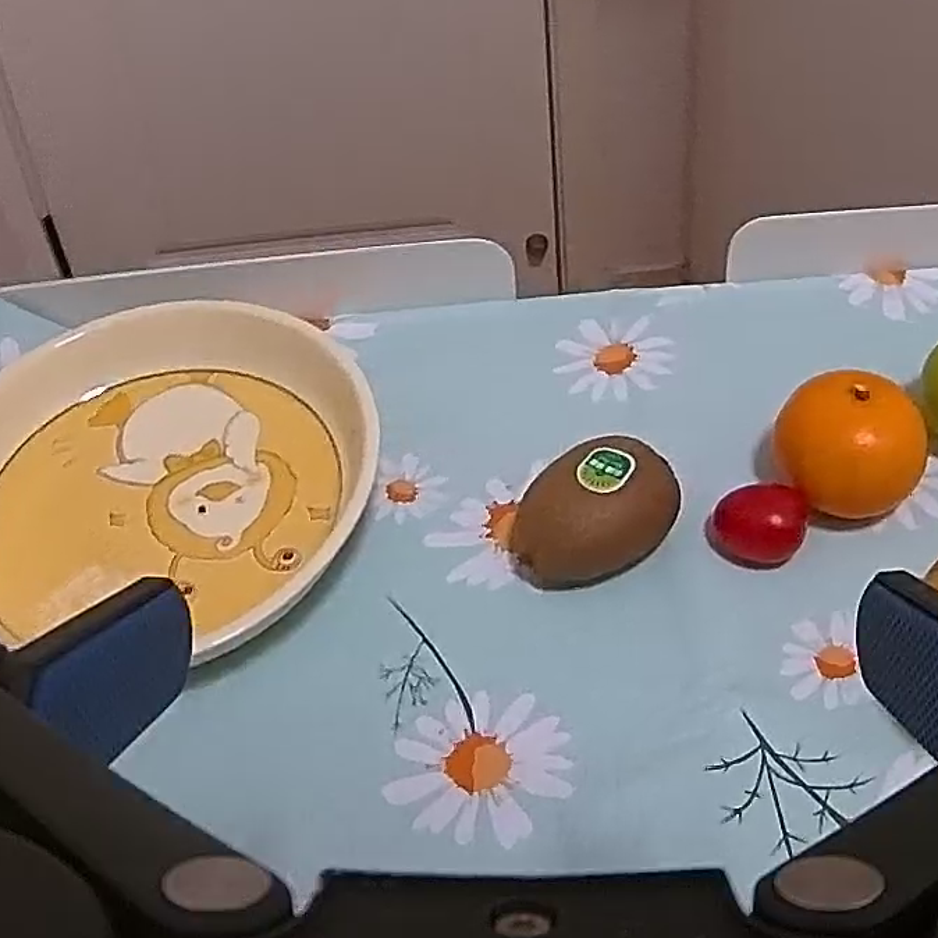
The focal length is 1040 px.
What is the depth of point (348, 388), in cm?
42.4
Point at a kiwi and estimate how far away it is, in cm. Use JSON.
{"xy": [601, 507], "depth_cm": 36.7}
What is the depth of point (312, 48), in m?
1.320
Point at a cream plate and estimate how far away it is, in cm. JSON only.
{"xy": [199, 444], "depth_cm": 44.0}
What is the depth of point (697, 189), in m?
1.452
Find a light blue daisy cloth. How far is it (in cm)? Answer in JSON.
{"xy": [432, 714], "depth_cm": 34.3}
